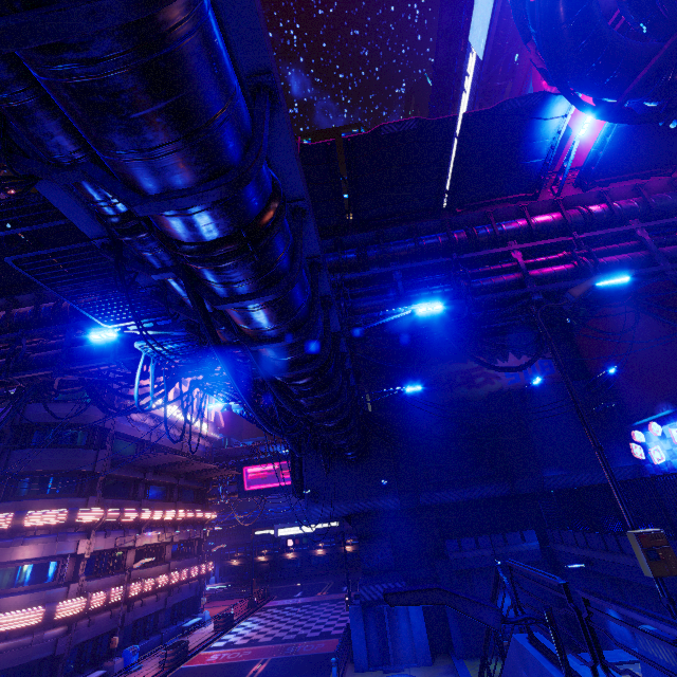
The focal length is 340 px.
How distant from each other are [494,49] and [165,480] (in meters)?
46.8

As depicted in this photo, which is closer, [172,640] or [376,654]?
[376,654]

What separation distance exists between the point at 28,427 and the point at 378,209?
26.0m

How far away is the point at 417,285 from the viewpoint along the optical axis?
15320 millimetres

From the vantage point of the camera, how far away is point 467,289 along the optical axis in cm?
1388

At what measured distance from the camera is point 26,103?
11.8 ft

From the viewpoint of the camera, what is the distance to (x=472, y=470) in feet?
71.1

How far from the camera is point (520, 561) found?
61.4ft

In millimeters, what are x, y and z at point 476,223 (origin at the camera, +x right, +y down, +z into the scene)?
(6525, -5425, 16000)

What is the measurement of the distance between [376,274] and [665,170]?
43.8 ft

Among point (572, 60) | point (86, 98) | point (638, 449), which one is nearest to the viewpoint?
point (86, 98)

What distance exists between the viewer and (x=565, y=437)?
21.0 meters

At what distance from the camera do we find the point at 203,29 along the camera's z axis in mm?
2988

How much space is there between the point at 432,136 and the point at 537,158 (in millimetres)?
4860

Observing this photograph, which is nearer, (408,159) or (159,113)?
(159,113)

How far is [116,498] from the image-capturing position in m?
25.2

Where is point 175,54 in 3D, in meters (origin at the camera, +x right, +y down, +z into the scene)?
(-1.37, -2.38, 2.84)

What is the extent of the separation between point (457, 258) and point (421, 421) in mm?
12575

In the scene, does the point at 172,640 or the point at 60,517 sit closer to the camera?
the point at 60,517

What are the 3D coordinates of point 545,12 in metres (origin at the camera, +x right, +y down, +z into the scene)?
(4.61, -7.28, 7.55)

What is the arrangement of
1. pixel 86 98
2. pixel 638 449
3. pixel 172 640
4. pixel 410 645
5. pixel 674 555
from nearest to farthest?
1. pixel 86 98
2. pixel 674 555
3. pixel 410 645
4. pixel 638 449
5. pixel 172 640

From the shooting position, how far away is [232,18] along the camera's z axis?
3840 mm

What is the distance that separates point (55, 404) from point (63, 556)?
9.38 meters
